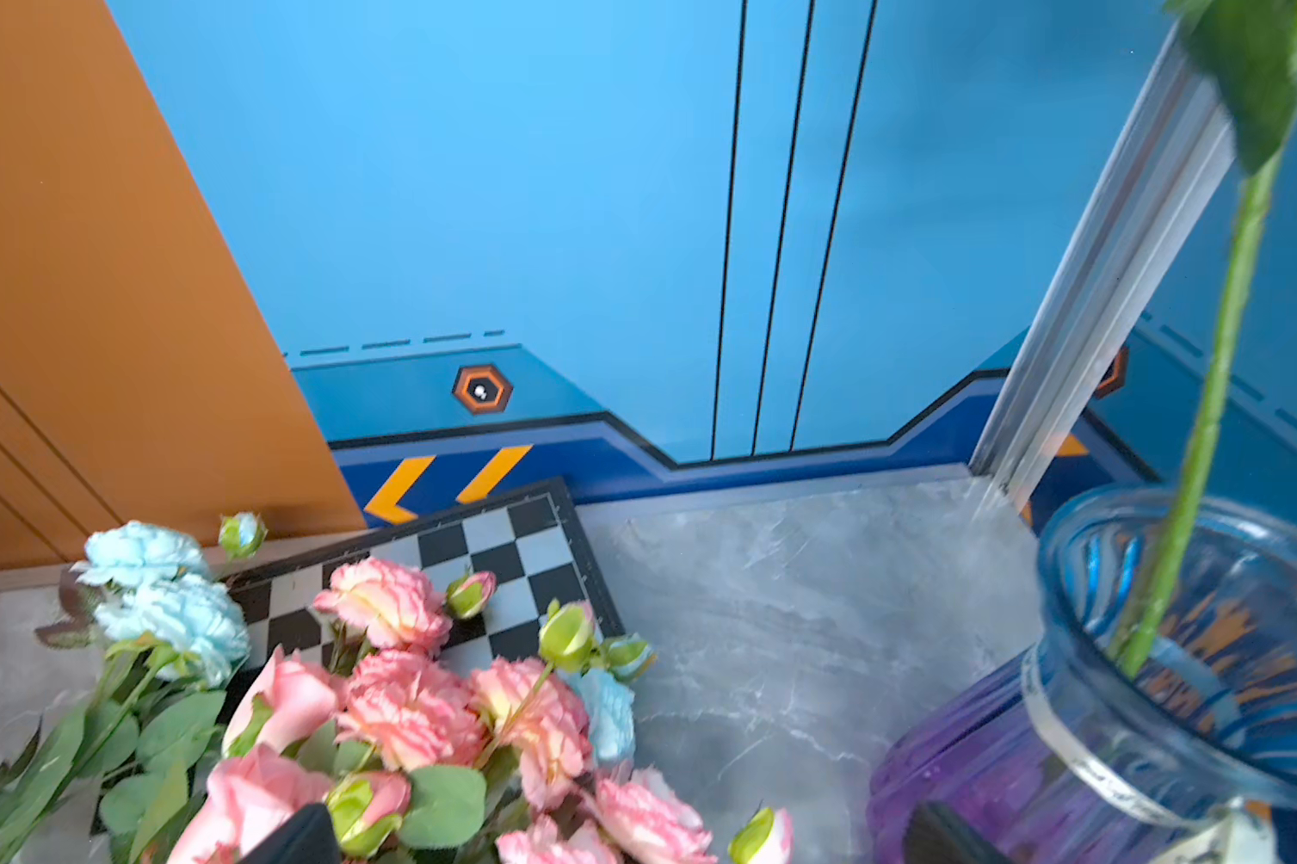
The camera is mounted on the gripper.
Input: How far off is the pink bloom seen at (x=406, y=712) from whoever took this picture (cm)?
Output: approximately 25.1 cm
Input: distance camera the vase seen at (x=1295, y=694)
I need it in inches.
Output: approximately 7.1 in
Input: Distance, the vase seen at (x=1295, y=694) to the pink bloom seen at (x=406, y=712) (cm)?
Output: approximately 31.2 cm
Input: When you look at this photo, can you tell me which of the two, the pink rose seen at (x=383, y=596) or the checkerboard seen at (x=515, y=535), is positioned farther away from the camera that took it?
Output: the checkerboard
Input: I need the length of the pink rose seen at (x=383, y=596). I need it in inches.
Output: approximately 3.1 in
